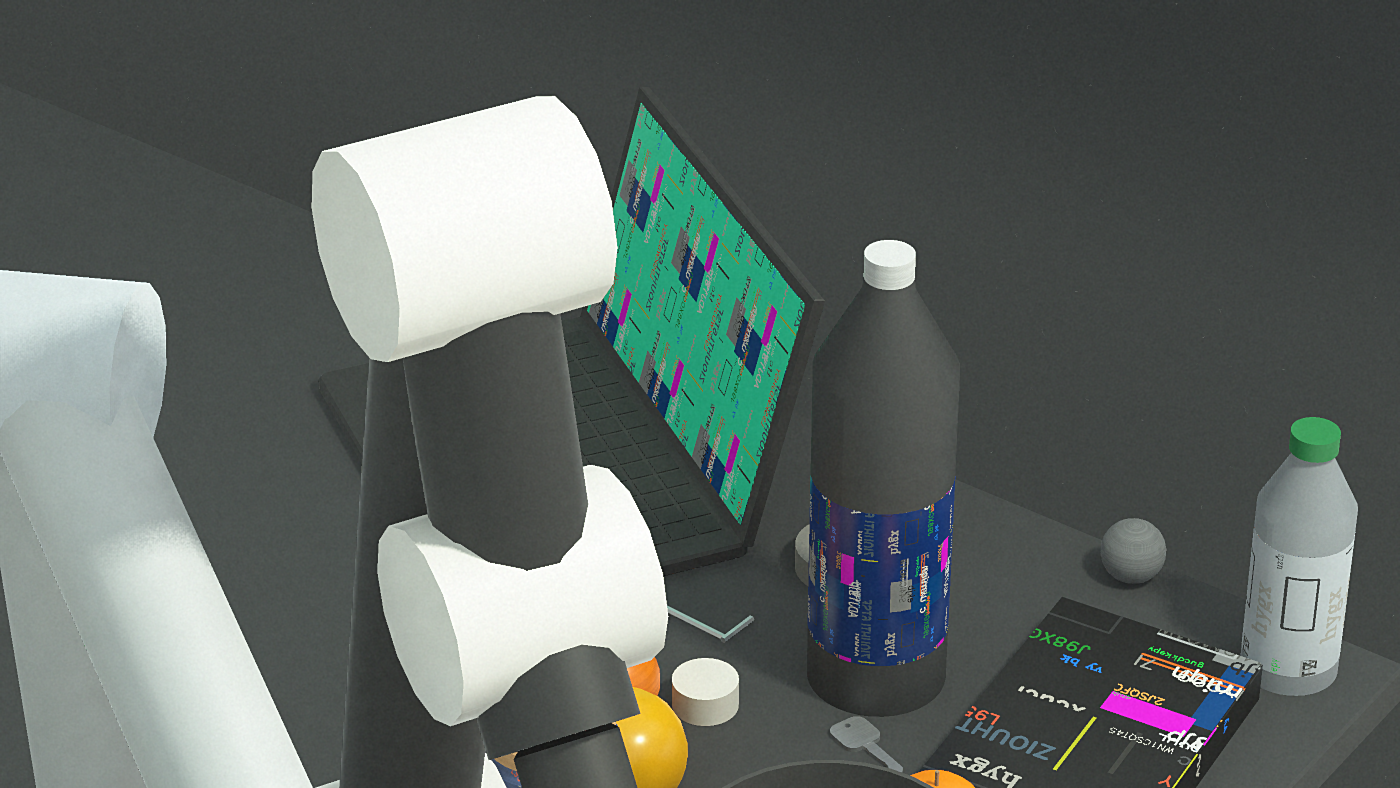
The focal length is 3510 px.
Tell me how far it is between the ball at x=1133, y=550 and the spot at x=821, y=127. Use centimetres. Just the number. 55
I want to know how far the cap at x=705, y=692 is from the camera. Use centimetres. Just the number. 217
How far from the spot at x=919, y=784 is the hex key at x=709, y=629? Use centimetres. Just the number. 30
